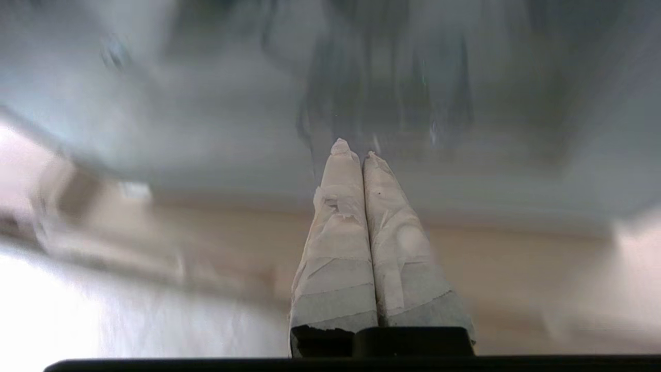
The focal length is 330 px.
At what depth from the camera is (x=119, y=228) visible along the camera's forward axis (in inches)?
12.55
